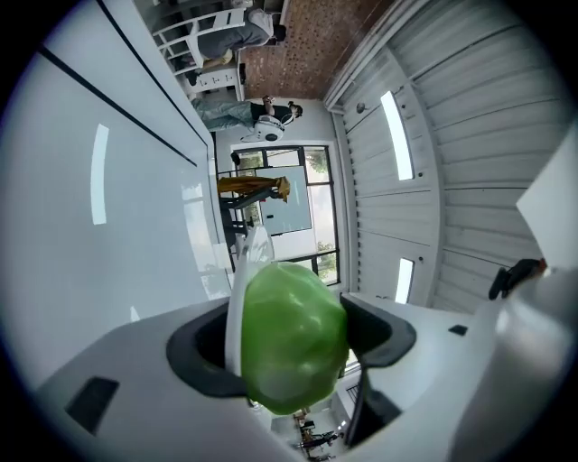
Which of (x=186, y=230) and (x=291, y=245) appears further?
(x=291, y=245)

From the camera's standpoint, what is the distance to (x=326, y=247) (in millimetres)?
3297

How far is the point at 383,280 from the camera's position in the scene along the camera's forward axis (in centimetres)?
228.3

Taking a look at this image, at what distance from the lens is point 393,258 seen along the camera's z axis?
2007 millimetres

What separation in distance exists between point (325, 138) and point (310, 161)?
63.6cm

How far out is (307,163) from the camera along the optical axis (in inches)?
113.78

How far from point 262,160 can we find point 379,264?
3.24m

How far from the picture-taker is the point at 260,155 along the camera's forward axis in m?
2.70

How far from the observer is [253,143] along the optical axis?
7.913 feet

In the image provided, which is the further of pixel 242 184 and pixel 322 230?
pixel 322 230

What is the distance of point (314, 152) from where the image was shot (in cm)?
288.3

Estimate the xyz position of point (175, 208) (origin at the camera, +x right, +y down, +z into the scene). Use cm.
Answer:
(-16.2, -3.1, 15.8)

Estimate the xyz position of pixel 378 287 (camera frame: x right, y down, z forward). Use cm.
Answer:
(182.6, 117.9, 241.5)

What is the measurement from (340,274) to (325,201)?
1.93 meters

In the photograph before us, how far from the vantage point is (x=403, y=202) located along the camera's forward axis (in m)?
1.67

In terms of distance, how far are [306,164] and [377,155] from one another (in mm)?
1500

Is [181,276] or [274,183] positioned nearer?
[181,276]
